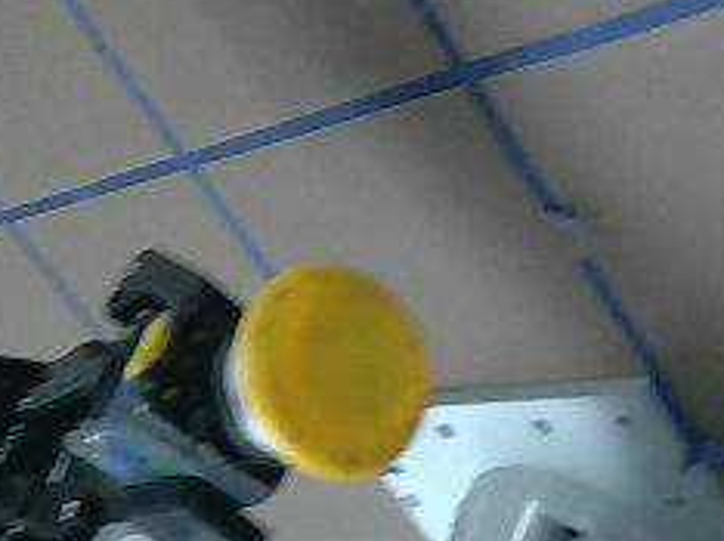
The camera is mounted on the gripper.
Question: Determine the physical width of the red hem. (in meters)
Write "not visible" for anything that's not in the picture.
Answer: not visible

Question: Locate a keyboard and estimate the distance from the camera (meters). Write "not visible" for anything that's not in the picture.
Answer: not visible

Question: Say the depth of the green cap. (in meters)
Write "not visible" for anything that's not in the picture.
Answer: not visible

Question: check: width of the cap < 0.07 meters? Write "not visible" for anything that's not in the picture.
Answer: Yep

